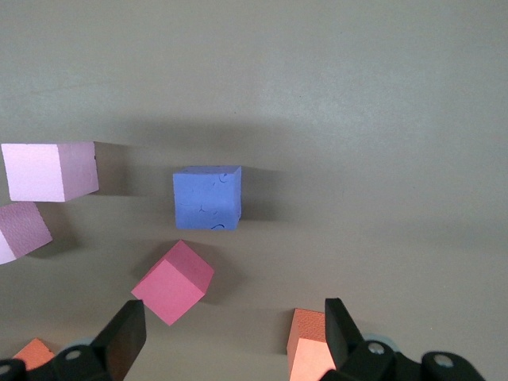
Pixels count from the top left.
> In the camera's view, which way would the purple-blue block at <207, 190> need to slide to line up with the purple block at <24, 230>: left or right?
left
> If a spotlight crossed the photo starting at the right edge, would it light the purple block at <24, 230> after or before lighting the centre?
after
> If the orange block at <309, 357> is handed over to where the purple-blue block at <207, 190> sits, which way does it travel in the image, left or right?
left
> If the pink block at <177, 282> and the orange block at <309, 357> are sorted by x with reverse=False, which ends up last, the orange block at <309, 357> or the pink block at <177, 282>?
the orange block
